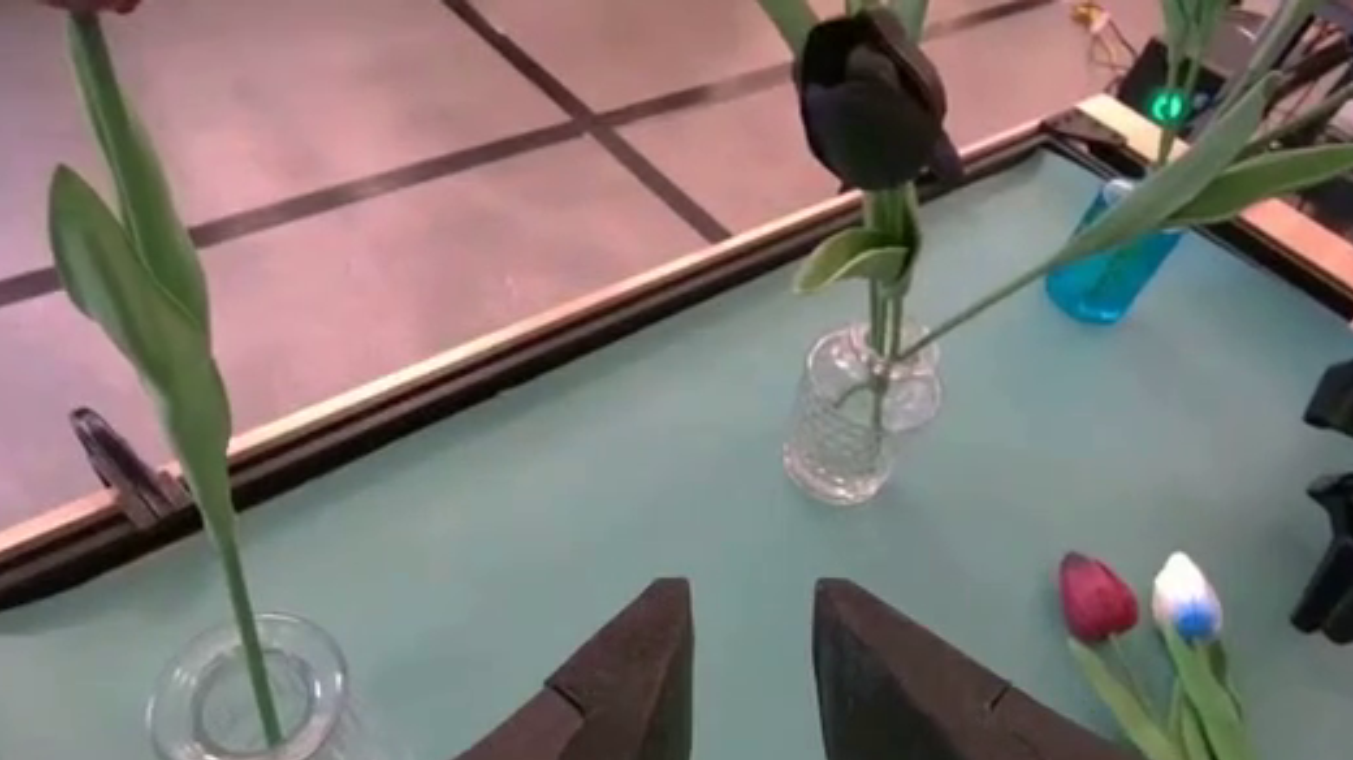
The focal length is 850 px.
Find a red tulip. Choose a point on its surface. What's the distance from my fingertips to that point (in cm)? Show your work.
Where the fingertips would meet: at (762, 623), depth ≈ 11.0 cm
Red tulip: at (1099, 599), depth ≈ 42.9 cm
Ahead = object depth − fingertip depth = 42.9 − 11.0 = 31.9 cm
Right of the fingertips ≈ 20.2 cm
Down from the fingertips ≈ 4.4 cm
Distance = √(ahead² + right² + down²) = √(31.9² + 20.2² + 4.4²) = 38.0 cm
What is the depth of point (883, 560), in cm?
45.5
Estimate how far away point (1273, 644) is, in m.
0.463
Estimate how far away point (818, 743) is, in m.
0.387
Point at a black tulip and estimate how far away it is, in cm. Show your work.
Location: (867, 79)
Edges: (801, 119), (940, 82)
Size in pixels = √((940 − 801)² + (119 − 82)²) = 144 px
Actual size ≈ 3.4 cm
Depth = focal length × actual size ÷ size in pixels = 850 × 3.4 ÷ 144 = 20.1 cm
